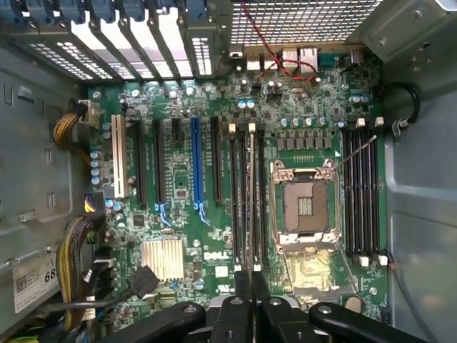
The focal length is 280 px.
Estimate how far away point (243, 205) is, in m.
0.31
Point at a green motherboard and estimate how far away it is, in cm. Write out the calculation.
Position in the image: (230, 184)
Edges: (104, 197), (382, 185)
Size in the image = sqrt((382 - 104)^2 + (197 - 185)^2) = 278 px
True size ≈ 30.5 cm
Distance from the camera = focal length * true size / size in the image = 280 * 30.5 / 278 = 30.7 cm
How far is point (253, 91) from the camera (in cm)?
30.6
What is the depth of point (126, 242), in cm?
30.7
